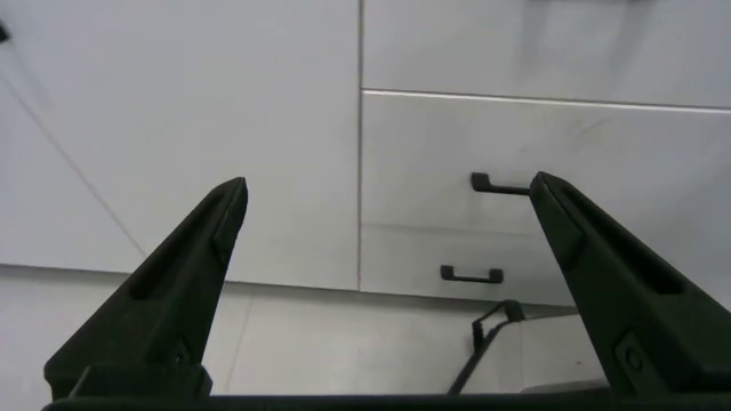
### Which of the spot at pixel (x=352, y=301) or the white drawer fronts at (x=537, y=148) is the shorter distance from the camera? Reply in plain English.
Between the spot at pixel (x=352, y=301) and the white drawer fronts at (x=537, y=148), the one closer to the camera is the white drawer fronts at (x=537, y=148).

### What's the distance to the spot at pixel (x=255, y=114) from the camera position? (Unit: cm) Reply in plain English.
The spot at pixel (x=255, y=114) sits 41.4 cm from the camera.

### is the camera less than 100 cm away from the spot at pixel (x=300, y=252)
yes

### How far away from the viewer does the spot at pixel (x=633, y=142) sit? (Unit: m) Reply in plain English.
Relative to the camera, the spot at pixel (x=633, y=142) sits at a depth of 0.400 m.

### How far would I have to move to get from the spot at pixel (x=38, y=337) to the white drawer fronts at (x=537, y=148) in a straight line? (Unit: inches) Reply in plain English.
The segment joining the spot at pixel (x=38, y=337) and the white drawer fronts at (x=537, y=148) has a length of 36.6 in.

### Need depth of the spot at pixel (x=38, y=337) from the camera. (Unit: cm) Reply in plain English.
Along the camera's viewing axis, the spot at pixel (x=38, y=337) is 71.9 cm out.

